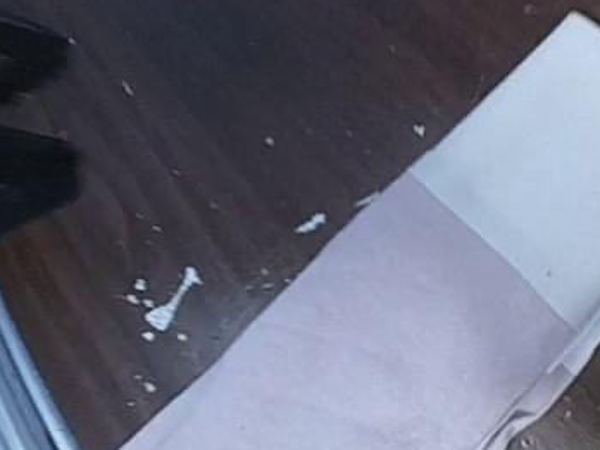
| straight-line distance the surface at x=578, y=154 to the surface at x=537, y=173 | 1.5 centimetres |
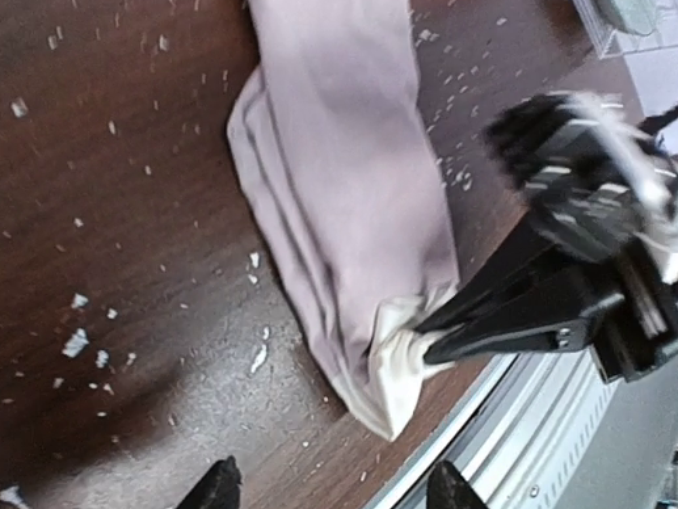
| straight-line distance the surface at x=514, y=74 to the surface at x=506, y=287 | 19.8 centimetres |
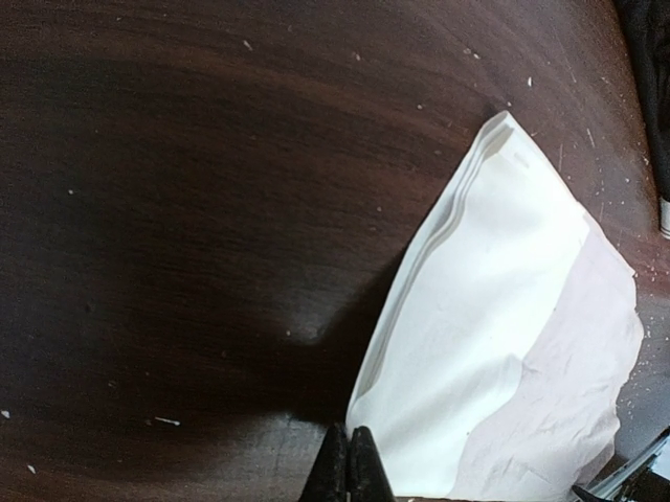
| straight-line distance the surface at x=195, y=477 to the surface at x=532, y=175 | 17.4 centimetres |
